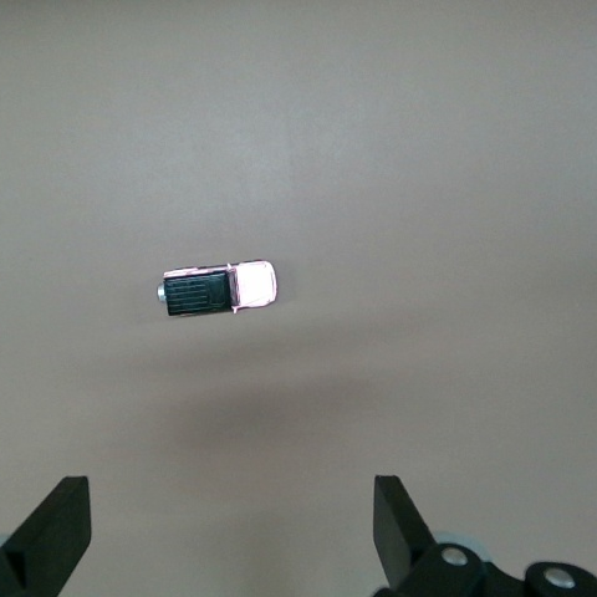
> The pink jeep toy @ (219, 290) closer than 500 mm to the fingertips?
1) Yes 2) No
1
